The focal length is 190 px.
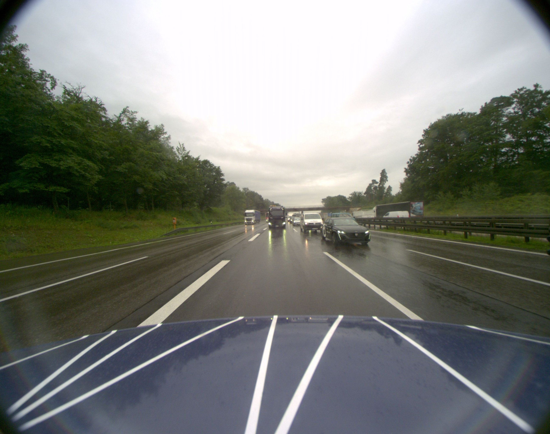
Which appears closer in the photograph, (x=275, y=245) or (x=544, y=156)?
(x=275, y=245)

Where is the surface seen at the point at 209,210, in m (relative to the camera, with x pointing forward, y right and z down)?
(57.73, -19.92, -2.73)

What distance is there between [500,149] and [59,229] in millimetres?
73070

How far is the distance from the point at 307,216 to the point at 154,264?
50.6 ft

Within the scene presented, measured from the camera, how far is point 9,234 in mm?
10898

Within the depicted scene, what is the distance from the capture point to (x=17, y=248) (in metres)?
10.2

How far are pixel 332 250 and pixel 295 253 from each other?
1967 millimetres

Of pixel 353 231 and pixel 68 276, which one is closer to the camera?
pixel 68 276

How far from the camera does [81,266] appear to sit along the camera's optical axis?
753 centimetres

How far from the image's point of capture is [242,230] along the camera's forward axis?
26.5m

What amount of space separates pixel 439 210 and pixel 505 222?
44599 mm

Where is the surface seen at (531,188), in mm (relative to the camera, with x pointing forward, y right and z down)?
(36092, 47801, -5826)

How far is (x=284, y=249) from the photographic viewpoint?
9.98 meters

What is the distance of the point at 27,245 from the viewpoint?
1065cm

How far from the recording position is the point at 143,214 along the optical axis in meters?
24.3

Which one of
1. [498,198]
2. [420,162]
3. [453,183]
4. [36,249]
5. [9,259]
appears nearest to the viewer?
[9,259]

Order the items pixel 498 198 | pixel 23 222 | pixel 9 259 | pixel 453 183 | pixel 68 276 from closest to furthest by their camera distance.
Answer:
1. pixel 68 276
2. pixel 9 259
3. pixel 23 222
4. pixel 498 198
5. pixel 453 183

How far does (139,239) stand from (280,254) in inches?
579

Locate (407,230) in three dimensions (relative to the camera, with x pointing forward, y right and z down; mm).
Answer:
(16302, 11099, 939)

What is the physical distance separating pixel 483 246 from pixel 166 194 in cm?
3641

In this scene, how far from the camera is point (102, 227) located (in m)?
16.8

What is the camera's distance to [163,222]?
2631 centimetres
